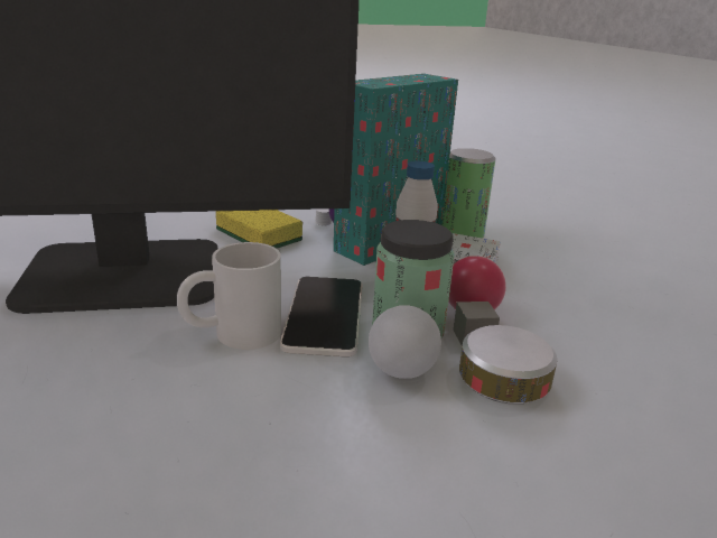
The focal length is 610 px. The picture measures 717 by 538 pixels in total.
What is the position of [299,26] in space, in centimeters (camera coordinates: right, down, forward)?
(-6.2, -25.5, 63.9)

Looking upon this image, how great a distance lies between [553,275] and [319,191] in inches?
12.61

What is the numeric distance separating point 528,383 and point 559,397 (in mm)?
47

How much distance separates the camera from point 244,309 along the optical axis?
1.886 ft

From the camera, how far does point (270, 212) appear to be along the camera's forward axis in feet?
2.818

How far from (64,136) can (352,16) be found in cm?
33.1

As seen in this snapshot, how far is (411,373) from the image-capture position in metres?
0.538

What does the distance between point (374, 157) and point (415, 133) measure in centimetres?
7.4

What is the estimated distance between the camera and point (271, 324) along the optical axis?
596mm

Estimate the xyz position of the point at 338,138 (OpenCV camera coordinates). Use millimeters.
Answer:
(-23, -150, 699)

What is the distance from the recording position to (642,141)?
4.990 feet

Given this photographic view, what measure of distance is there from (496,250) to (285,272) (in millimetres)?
270

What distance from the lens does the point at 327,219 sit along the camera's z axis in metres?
0.899

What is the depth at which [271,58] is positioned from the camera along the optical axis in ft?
2.124

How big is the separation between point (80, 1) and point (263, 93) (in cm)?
19.6

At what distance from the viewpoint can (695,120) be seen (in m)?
1.818

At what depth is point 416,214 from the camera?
2.216 feet

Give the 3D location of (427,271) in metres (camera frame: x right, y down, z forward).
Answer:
(0.064, 0.003, 0.567)
